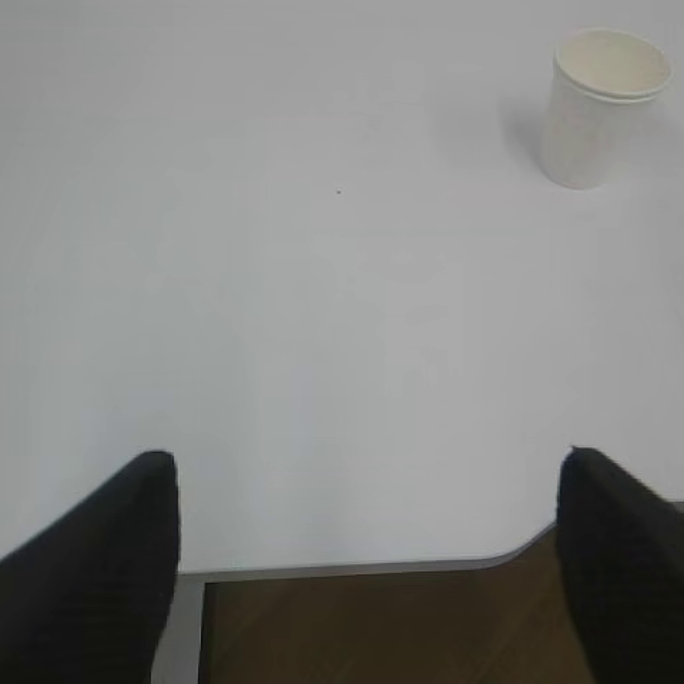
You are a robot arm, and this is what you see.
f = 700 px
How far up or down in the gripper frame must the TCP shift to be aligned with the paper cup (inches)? up: 2.2
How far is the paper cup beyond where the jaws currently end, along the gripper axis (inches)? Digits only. 15.9
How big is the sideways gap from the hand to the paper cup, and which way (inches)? right: 6.5
